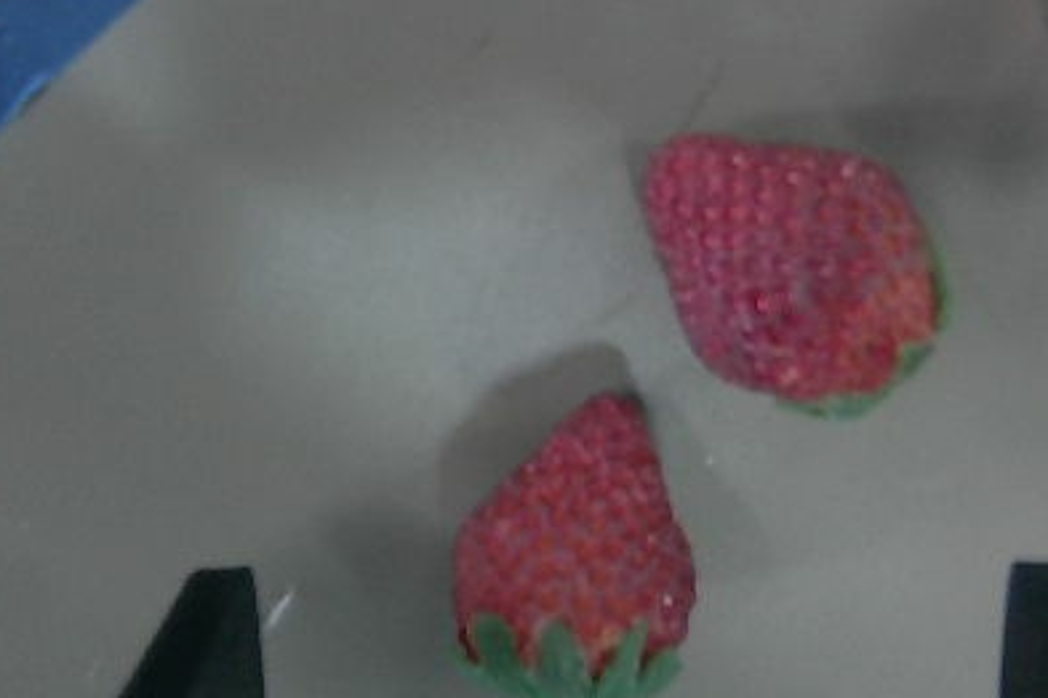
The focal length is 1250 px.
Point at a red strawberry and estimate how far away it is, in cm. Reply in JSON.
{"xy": [796, 254], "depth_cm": 13.9}
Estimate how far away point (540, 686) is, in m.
0.147
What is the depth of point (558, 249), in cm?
15.6
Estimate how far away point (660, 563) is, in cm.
15.0
